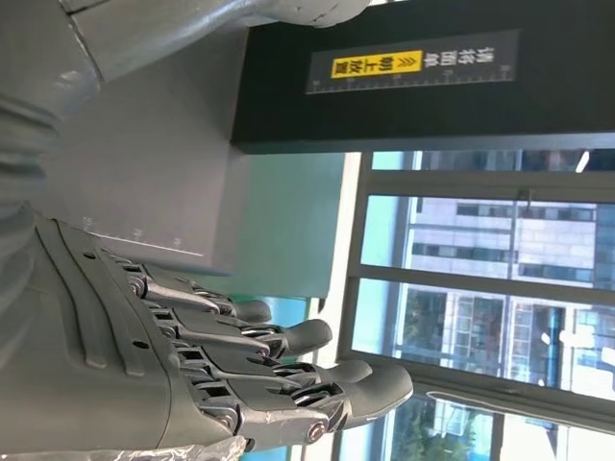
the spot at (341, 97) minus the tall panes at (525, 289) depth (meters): -1.63
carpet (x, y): not found
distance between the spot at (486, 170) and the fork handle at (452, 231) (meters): not in frame
